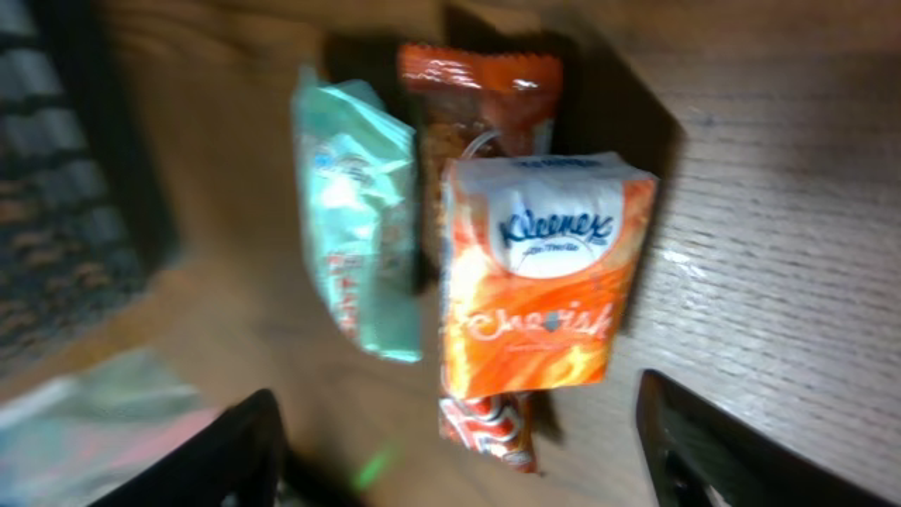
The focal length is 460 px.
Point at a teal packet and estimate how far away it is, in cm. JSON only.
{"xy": [355, 166], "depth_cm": 15.2}
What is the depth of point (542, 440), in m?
0.210
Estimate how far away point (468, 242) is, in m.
0.114
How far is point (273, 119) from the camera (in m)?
0.238
